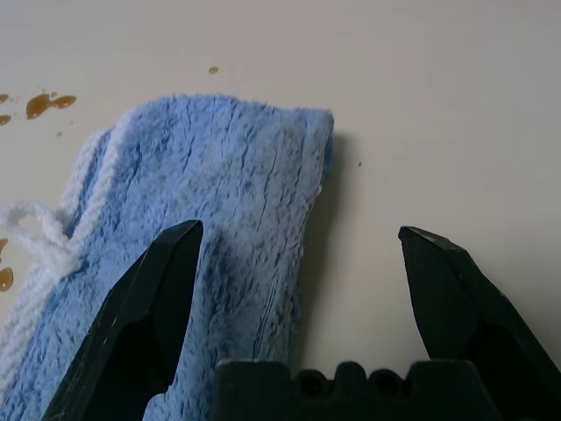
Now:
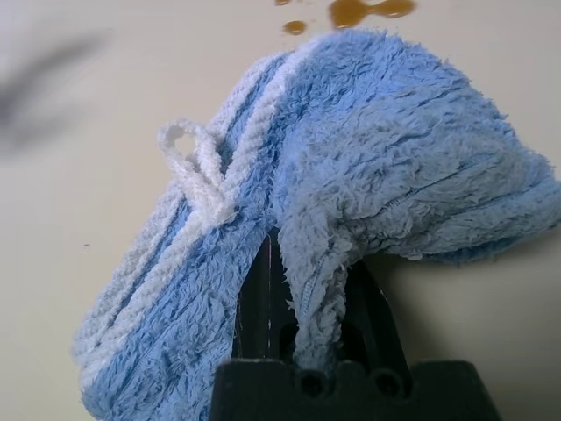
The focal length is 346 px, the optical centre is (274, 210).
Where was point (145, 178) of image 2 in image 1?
out of view
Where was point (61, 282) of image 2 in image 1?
out of view
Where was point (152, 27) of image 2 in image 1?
out of view
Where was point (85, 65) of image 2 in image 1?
out of view
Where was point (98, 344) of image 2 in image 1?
out of view
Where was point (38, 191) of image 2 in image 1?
out of view
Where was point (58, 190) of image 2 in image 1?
out of view
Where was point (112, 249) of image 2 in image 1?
out of view
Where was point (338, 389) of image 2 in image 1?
on the gripper
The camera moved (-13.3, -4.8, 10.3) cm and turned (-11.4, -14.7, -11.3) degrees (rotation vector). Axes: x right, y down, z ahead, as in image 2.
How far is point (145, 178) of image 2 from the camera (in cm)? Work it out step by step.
Same point in image 1: out of view, so can't triangulate
Estimated depth ≈ 18.4 cm
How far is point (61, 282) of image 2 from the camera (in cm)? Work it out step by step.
Same point in image 1: out of view, so can't triangulate
Estimated depth ≈ 17.8 cm
